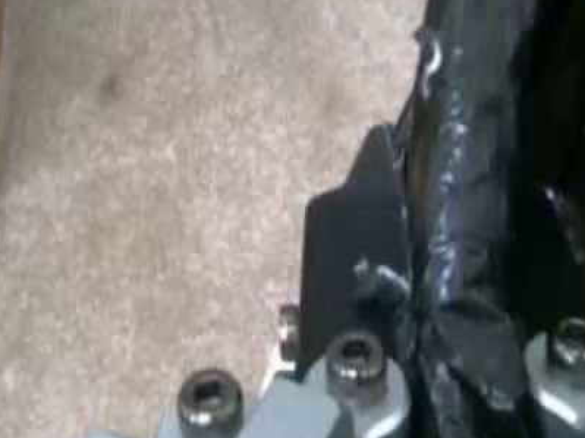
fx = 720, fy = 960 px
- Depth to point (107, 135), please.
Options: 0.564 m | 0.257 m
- 0.564 m
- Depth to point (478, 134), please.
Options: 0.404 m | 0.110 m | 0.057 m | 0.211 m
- 0.110 m
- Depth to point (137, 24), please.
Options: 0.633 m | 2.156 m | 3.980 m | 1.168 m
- 0.633 m
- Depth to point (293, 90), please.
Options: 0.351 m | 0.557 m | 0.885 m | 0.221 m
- 0.557 m
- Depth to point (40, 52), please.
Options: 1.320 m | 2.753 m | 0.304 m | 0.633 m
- 0.633 m
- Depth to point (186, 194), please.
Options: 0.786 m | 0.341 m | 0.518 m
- 0.518 m
